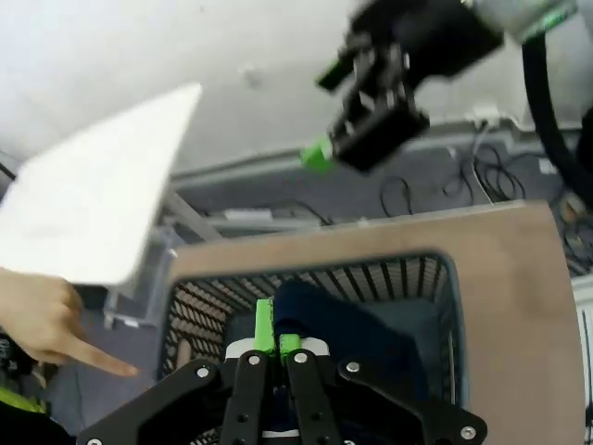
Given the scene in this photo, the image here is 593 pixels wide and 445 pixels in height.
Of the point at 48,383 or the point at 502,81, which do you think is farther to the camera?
the point at 48,383

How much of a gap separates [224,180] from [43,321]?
139.6 centimetres

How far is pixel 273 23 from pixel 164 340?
113.7 centimetres

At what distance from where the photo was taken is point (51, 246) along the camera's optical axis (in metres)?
0.717

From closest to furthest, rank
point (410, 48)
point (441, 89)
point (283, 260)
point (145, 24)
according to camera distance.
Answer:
1. point (410, 48)
2. point (283, 260)
3. point (145, 24)
4. point (441, 89)

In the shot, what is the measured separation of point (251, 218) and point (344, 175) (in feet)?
1.399

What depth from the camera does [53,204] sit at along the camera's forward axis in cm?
81.2

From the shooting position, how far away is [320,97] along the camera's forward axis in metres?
1.330

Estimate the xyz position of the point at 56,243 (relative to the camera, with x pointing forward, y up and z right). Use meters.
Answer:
(0.709, -0.037, -0.593)

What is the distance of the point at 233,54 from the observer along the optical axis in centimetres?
117.9

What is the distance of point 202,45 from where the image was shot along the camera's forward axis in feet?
3.774

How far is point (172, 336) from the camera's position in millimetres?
370

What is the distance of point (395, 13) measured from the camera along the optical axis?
0.574ft

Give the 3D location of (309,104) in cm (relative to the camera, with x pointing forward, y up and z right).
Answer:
(135.8, 52.7, 8.0)

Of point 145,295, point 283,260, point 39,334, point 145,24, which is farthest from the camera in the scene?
point 145,295

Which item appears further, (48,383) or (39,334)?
(48,383)

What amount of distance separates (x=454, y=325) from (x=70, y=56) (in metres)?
1.681

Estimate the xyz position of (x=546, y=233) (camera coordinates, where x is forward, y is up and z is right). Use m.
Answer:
(0.371, -0.006, 0.354)

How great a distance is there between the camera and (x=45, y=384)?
131.4cm

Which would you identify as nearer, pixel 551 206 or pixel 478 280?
pixel 478 280

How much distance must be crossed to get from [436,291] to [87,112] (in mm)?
1739

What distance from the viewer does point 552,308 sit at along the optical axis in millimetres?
321

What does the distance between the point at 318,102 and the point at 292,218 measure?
19.80 inches
